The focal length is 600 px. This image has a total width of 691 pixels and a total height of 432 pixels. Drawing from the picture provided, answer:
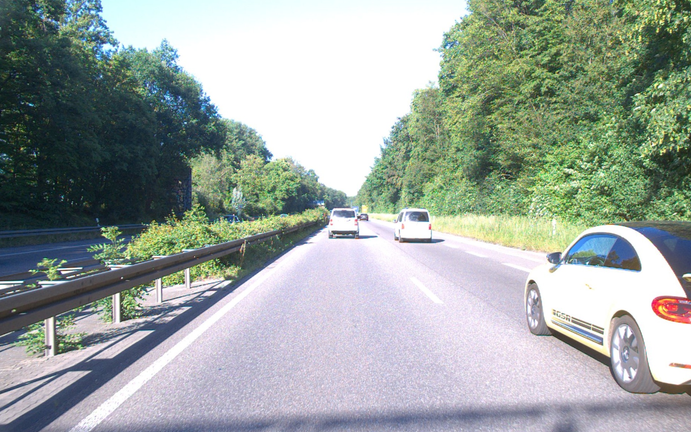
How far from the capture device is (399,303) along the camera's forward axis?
10492 millimetres

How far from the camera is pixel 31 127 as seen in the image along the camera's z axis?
137 feet

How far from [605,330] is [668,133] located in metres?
14.1

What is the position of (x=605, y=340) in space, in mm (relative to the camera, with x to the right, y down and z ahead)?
(2607, 1195, 6023)

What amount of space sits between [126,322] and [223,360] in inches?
120

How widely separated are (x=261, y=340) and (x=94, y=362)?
1876 mm

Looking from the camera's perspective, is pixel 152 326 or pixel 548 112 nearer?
pixel 152 326

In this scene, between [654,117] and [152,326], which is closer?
[152,326]

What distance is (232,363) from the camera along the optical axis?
245 inches

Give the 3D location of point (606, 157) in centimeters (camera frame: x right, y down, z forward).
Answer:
(1126, -242, 2587)

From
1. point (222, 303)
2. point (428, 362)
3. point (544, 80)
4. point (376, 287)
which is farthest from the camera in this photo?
point (544, 80)

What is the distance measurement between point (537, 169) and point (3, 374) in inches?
1318

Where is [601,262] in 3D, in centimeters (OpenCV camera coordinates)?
(268, 46, 627)

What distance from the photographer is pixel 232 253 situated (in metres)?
15.9

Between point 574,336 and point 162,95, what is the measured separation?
56771mm

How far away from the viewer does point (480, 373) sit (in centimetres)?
598

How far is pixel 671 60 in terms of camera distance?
20334 mm

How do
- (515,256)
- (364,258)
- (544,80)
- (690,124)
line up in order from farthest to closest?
1. (544,80)
2. (515,256)
3. (364,258)
4. (690,124)

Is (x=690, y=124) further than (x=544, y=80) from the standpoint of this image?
No

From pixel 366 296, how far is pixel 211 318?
136 inches

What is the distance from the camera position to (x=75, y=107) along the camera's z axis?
39.3 m

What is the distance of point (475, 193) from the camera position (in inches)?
1985

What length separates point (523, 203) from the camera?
3733 centimetres
